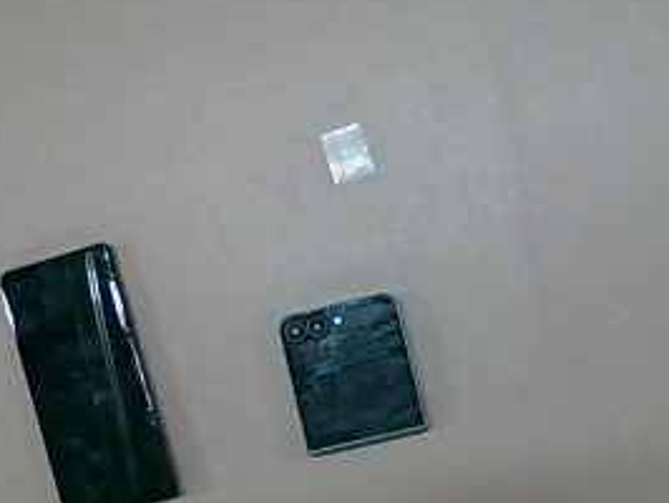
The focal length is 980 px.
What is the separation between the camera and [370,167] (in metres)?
0.57

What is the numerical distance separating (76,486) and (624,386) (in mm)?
329

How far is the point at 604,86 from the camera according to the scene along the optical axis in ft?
1.84

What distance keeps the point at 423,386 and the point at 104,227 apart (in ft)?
0.69

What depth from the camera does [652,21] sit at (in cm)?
55.9

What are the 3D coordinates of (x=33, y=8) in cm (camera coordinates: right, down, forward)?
(-17.7, -14.1, 59.9)

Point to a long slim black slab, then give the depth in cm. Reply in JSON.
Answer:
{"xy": [89, 381], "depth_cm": 57.9}

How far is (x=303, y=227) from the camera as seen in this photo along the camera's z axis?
0.58 m

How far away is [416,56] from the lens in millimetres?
573

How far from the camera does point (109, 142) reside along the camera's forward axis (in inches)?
23.29

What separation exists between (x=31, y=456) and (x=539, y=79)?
0.38 metres

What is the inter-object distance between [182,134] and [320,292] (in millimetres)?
123

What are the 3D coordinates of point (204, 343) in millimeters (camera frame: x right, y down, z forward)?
(-77, 55, 581)

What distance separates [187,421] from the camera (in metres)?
0.58

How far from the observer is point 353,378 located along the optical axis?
56.5cm
